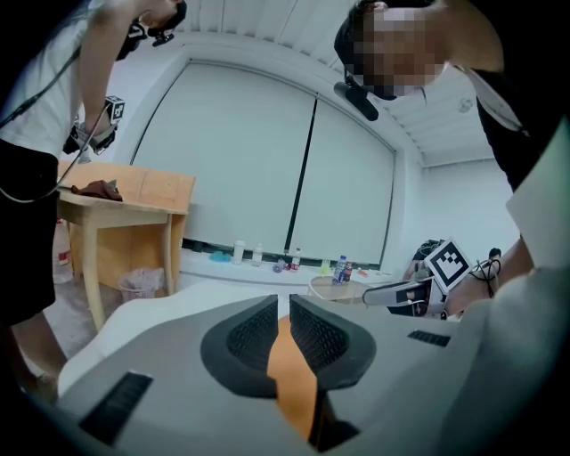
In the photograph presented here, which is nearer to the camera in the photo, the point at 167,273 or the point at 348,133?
the point at 167,273

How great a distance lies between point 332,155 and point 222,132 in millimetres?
1220

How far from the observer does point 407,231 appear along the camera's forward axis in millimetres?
1739

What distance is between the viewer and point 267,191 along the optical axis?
1242 millimetres

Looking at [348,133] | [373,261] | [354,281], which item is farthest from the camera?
[373,261]

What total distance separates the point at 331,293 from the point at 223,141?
149.8cm

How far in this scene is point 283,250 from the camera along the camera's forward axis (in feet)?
4.432

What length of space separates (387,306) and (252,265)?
107.1cm

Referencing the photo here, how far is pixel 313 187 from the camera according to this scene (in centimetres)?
138.1

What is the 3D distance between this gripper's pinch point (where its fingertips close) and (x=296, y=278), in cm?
111.4

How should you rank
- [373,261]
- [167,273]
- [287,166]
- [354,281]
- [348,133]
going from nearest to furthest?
1. [167,273]
2. [354,281]
3. [287,166]
4. [348,133]
5. [373,261]

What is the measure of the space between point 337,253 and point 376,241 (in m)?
0.806

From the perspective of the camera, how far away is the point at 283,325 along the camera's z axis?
1.227 feet

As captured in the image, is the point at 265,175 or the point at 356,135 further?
the point at 356,135

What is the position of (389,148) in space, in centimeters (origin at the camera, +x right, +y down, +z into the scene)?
(184.0, -142.4, 175.1)

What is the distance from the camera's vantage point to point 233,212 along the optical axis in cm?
116.4

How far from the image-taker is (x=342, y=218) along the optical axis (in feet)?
5.034

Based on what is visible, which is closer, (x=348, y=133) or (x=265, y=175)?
(x=265, y=175)

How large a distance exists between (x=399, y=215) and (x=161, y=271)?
9.430ft

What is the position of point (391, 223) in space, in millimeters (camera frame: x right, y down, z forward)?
(1768, -112, 1853)

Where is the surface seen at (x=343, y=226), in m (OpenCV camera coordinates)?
(0.731, -0.051, 1.548)

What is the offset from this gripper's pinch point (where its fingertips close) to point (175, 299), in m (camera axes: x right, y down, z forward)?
(-0.356, 0.169, 0.231)

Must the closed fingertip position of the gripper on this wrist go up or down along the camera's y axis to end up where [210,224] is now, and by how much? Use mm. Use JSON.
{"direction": "up", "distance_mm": 106}

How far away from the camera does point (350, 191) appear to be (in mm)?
1545

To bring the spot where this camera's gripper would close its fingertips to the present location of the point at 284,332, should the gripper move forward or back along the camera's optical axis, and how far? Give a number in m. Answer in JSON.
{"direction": "forward", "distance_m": 0.237}

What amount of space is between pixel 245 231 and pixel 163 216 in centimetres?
67.9

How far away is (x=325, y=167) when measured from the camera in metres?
1.406
